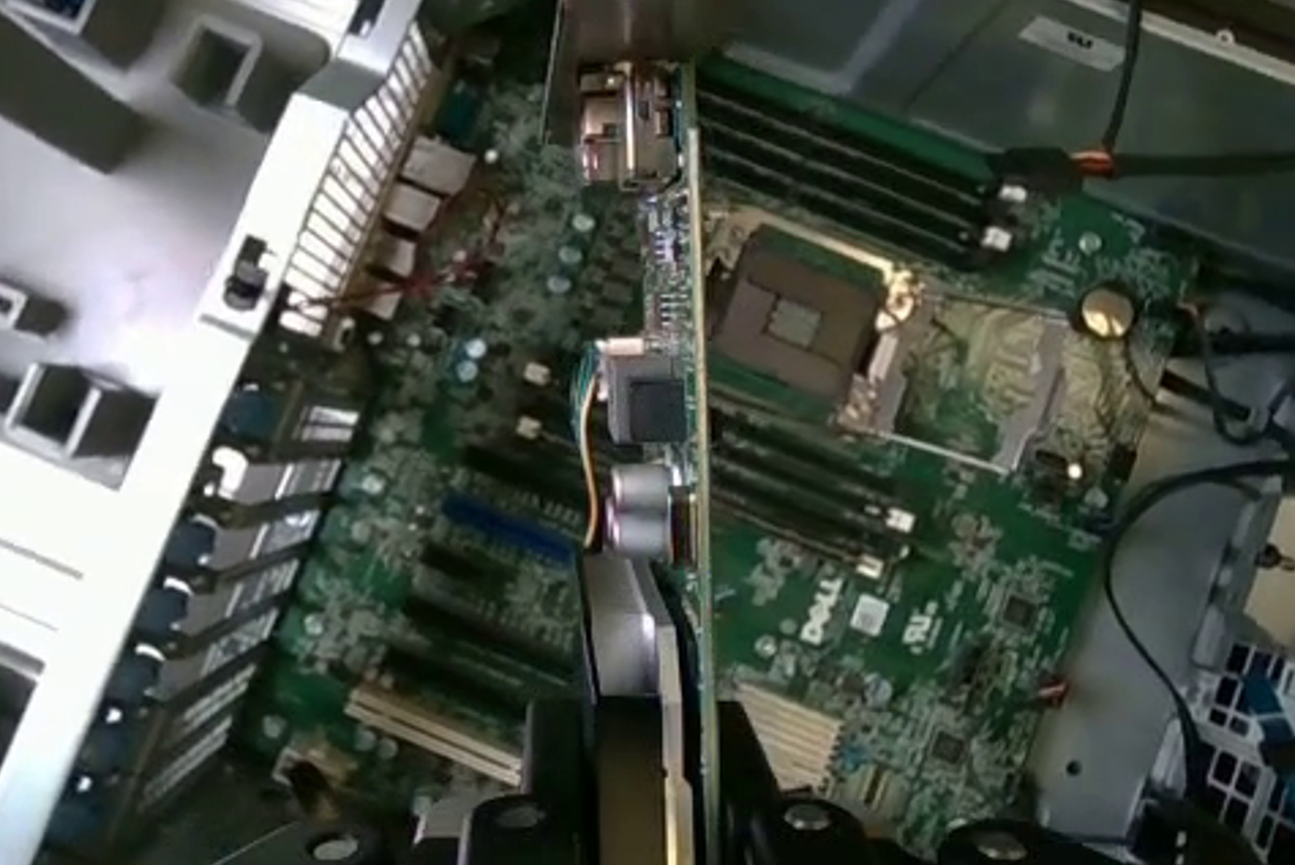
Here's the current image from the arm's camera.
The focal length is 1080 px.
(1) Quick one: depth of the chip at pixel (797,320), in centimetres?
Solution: 42.3 centimetres.
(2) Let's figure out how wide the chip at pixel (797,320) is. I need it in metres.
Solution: 0.058 metres.
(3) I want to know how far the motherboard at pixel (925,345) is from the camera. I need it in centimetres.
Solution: 42.0 centimetres.
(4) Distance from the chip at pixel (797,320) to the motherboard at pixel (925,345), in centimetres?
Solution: 5.1 centimetres.
